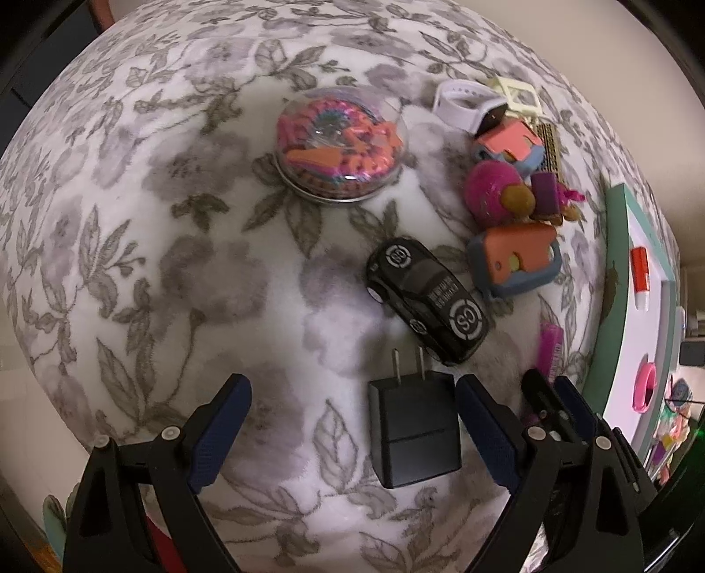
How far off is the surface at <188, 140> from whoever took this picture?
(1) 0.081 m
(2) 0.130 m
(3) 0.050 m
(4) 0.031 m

(2) 0.130 m

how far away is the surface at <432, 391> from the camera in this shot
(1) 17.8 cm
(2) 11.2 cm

(2) 11.2 cm

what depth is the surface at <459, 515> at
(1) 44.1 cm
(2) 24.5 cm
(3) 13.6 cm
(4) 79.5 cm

(3) 13.6 cm

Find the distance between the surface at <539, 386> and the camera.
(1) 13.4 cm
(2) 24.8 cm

(1) 13.4 cm

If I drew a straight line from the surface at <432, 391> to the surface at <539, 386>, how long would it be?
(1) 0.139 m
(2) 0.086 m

(2) 0.086 m

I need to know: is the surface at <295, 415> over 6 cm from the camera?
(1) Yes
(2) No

(1) Yes

